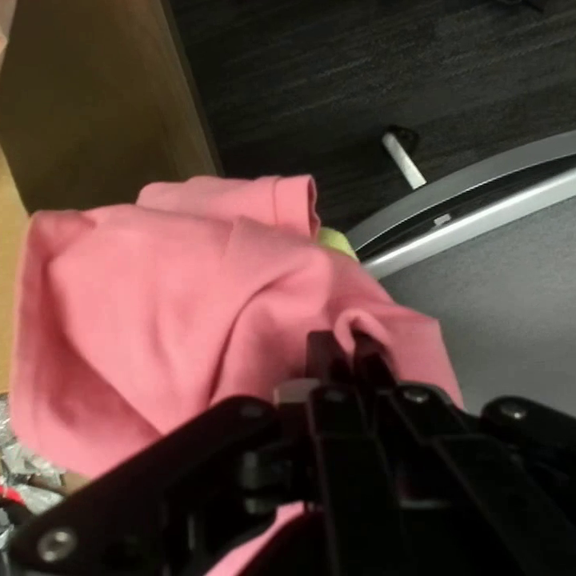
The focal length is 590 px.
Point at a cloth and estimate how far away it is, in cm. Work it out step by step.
Location: (178, 286)
Endpoints: (13, 353), (375, 280)
Size in pixels = √((375 - 13)² + (353 - 280)²) = 369 px
True size ≈ 11.8 cm
Distance from the camera = focal length × true size / size in pixels = 590 × 11.8 / 369 = 18.9 cm
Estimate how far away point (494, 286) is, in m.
0.21
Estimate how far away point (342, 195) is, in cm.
127.0
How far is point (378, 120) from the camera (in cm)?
120.6
